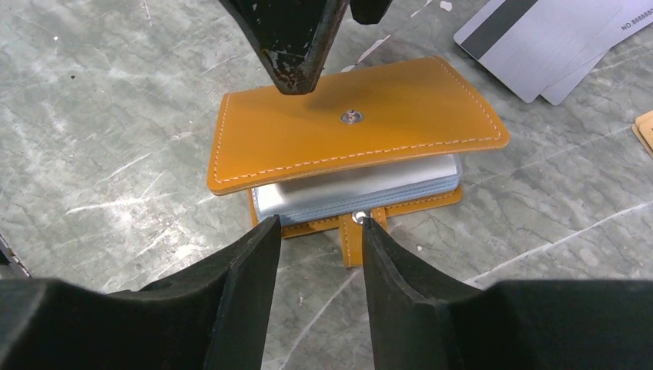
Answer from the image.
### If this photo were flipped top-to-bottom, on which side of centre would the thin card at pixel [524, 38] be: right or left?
right

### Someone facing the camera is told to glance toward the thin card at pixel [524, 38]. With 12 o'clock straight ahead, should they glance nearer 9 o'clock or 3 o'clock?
9 o'clock

